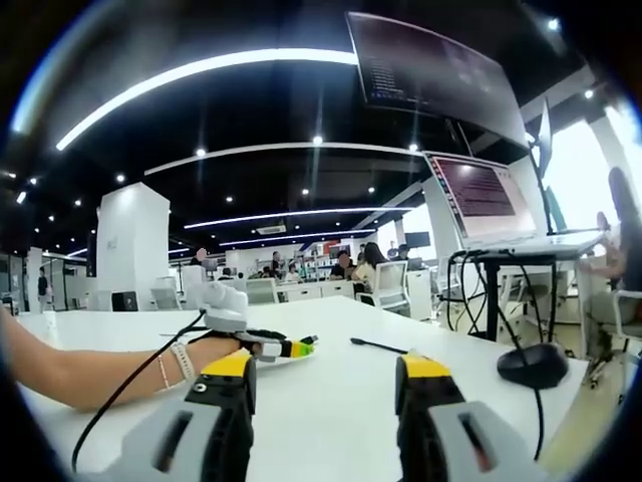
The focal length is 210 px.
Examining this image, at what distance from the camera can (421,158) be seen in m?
3.570

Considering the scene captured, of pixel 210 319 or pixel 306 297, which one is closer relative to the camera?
pixel 210 319

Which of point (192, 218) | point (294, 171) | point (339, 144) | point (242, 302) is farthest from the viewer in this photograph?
point (192, 218)

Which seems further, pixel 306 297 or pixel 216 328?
pixel 306 297

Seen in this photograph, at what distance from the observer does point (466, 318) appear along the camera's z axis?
2406 mm

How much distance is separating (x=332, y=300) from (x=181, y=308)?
2.233m

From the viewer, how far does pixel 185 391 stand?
205 mm

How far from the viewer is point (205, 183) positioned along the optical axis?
3566mm

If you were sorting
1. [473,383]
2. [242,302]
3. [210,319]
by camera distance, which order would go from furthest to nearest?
[242,302]
[210,319]
[473,383]

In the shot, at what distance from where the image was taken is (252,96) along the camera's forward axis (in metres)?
1.862

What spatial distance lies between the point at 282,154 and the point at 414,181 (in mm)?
3247

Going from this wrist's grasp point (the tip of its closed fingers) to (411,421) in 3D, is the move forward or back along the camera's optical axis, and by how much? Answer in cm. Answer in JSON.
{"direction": "back", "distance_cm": 6.8}

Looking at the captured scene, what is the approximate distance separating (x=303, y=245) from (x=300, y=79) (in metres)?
4.246

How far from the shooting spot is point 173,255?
5.387 metres

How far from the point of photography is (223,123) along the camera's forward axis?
218.5 cm

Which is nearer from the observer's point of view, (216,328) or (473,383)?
(473,383)

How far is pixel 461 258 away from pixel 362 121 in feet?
9.836

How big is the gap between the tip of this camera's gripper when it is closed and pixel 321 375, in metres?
0.186

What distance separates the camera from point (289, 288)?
2.535 m

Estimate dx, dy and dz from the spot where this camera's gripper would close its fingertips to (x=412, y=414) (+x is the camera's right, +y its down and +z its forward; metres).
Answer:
(0.024, 0.007, -0.067)

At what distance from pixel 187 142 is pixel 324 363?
11.088 ft

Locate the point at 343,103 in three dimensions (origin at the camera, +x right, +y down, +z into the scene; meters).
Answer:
(0.258, -1.974, 2.204)

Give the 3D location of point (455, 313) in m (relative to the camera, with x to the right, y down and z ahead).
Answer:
(2.065, 0.894, 2.747)

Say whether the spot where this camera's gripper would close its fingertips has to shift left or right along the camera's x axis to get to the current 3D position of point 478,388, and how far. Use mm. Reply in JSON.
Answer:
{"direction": "right", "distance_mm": 155}

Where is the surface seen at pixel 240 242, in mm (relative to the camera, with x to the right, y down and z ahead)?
(-2266, -381, 5426)

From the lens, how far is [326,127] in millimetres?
2672

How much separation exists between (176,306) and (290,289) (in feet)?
5.147
